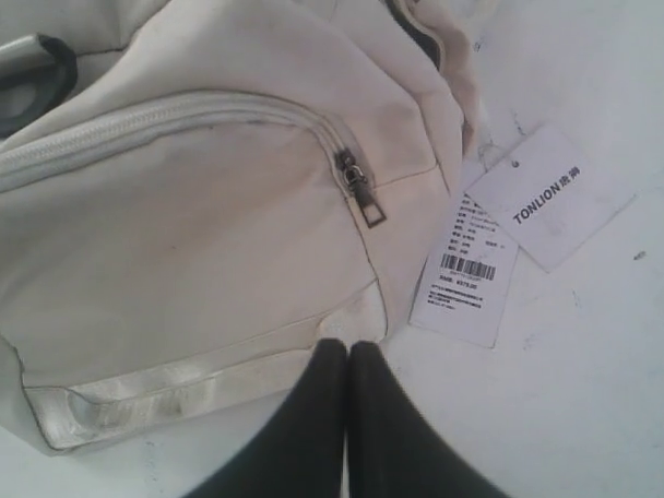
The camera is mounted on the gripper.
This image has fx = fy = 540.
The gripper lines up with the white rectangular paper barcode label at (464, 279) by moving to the right.
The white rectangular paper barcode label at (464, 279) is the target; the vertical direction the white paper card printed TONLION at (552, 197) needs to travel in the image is down.
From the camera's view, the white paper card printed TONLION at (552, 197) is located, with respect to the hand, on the right.
